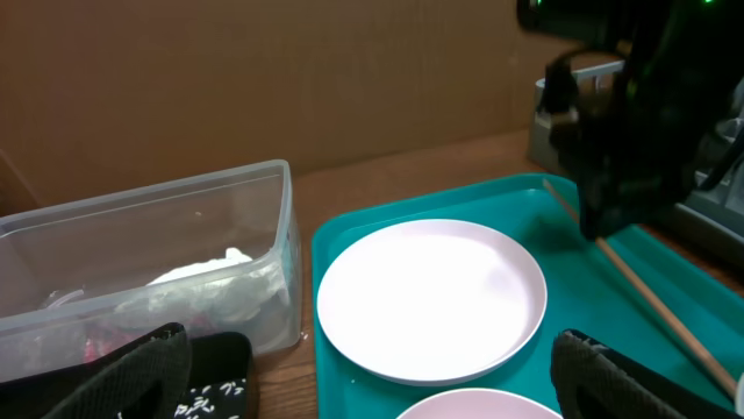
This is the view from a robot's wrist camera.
Question: How far does the hand need to go straight ahead to be even with the big white plate at <433, 292> in millimeters? No need to be exact.
Answer: 195 millimetres

Question: Checking alignment with the big white plate at <433, 292>: does the arm go left or right?
Answer: right

